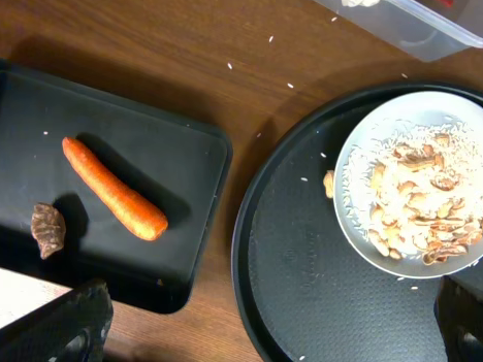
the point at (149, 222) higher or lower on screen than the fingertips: Higher.
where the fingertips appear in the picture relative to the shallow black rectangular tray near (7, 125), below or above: Below.
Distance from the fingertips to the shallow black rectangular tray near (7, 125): 37.5 cm.
